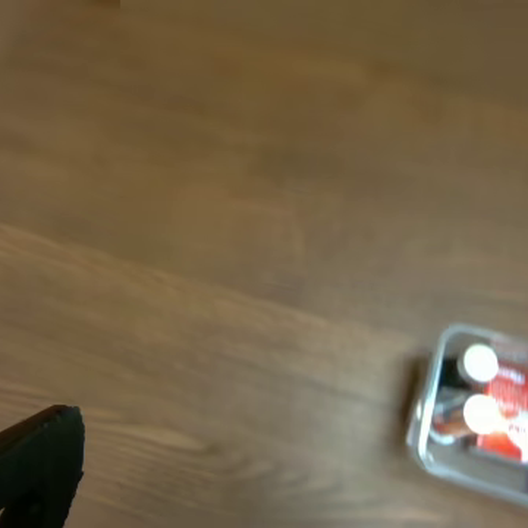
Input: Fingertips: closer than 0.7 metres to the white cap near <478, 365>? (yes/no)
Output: Yes
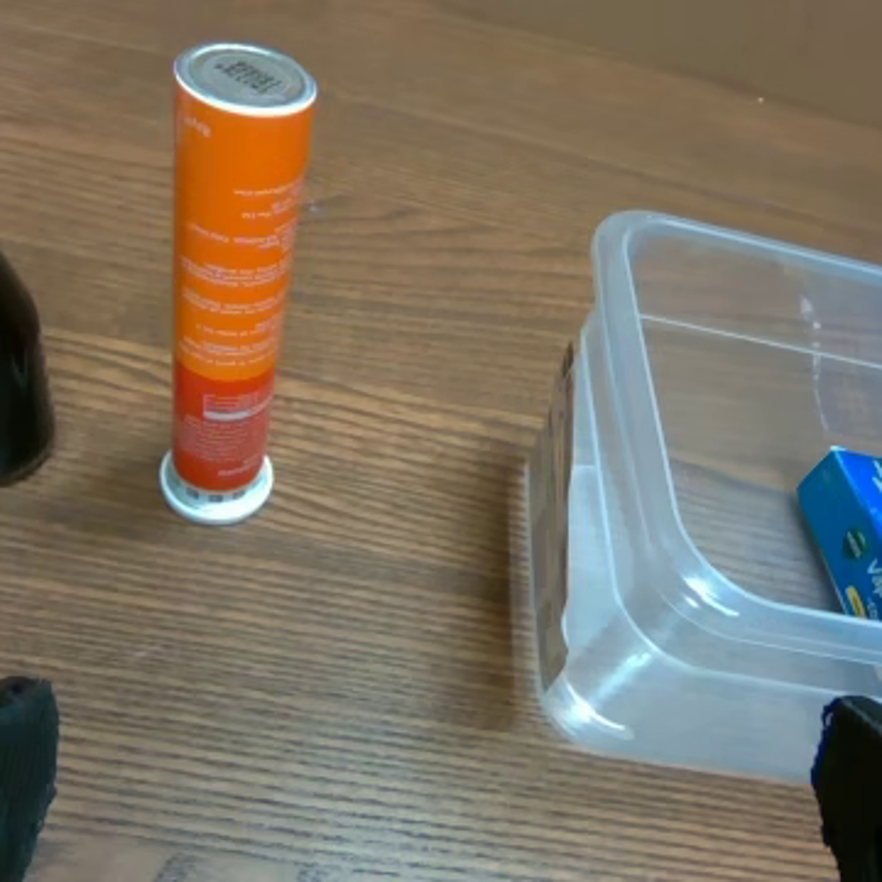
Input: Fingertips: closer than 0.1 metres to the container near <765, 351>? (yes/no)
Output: No
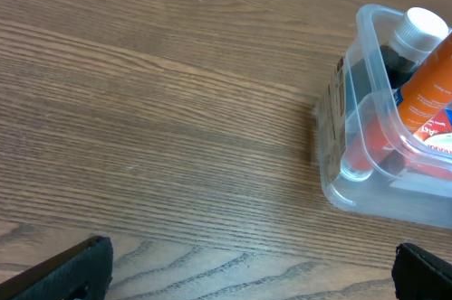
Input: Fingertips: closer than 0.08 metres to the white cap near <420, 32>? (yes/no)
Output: No
